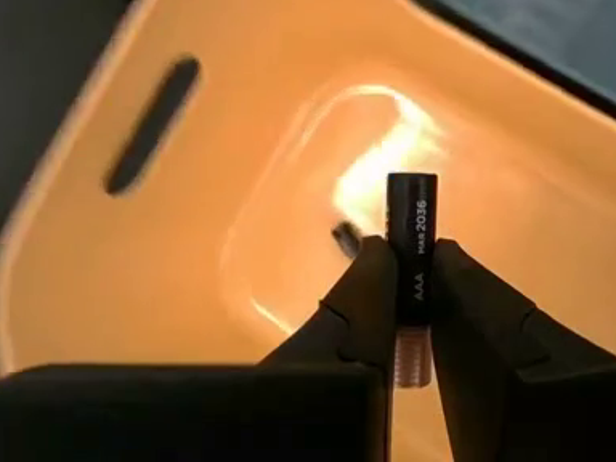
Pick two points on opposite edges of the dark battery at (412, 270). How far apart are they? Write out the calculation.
True size ≈ 4.2 cm
Endpoints: (412, 174), (412, 387)
Apparent size = 387 − 174 = 213 px
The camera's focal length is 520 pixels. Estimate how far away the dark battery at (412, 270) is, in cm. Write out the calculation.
Distance from the camera = focal length × true size / apparent size = 520 × 4.2 / 213 = 10.3 cm
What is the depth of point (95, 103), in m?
0.224
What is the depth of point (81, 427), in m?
0.035
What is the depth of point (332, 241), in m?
0.292
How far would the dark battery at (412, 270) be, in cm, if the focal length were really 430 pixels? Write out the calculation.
Distance from the camera = focal length × true size / apparent size = 430 × 4.2 / 213 = 8.5 cm
